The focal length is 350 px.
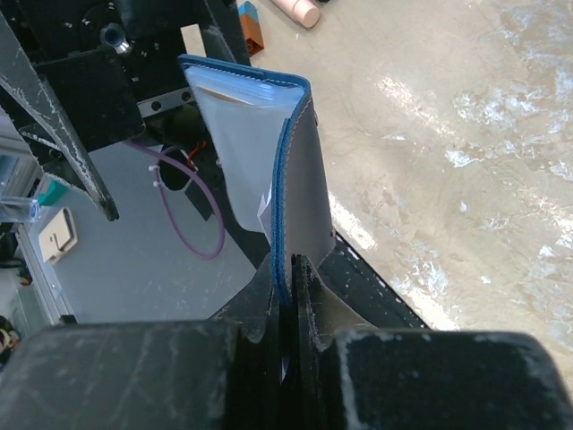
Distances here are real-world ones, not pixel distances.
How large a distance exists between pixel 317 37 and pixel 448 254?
299 millimetres

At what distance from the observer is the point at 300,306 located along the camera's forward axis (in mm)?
89

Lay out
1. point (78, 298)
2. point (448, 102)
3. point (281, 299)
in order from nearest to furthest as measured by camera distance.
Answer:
point (281, 299) → point (448, 102) → point (78, 298)

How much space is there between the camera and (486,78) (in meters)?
0.330

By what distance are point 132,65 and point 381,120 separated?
10.34 inches

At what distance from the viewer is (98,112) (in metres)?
0.189

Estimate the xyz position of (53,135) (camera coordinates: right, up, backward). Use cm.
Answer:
(-10.1, 3.6, -14.7)

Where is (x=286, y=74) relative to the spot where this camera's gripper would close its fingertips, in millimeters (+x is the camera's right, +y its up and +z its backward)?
(-1, 69, 25)

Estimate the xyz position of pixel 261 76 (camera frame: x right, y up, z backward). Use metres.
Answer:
(-0.012, 0.053, -0.128)

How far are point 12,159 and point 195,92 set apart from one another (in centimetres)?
107.1

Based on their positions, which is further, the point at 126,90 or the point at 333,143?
the point at 333,143

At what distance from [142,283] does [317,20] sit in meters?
0.468

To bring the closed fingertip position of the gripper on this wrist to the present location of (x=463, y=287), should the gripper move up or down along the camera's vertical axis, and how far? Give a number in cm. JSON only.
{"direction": "down", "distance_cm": 4.5}

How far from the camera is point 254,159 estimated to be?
140 mm

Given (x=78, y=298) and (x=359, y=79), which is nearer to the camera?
(x=359, y=79)

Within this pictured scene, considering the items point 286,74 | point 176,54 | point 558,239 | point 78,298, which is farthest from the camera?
point 78,298

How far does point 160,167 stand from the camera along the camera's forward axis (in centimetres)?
56.3

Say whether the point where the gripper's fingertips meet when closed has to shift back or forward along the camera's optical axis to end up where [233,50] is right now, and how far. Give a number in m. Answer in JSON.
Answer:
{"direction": "forward", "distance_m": 0.025}

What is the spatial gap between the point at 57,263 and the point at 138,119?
675 millimetres

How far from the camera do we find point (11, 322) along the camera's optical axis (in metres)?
2.239

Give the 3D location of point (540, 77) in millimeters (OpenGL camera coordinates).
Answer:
(218, 126, -307)

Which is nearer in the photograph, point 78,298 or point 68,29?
point 68,29

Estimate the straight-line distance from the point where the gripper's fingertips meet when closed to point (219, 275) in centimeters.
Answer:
35.7

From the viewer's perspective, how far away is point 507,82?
1.051 ft

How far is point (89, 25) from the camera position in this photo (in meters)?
0.177

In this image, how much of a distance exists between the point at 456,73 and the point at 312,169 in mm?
282

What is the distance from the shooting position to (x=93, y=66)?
176 mm
